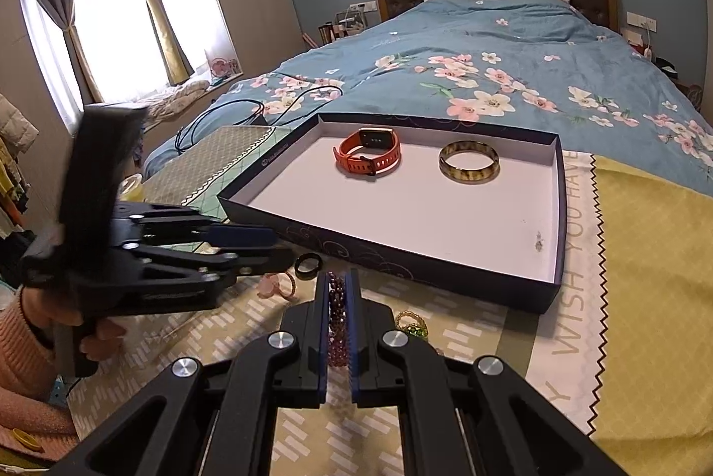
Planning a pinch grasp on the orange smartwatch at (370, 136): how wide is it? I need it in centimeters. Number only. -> 7.2
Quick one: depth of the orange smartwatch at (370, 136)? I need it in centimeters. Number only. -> 34.2
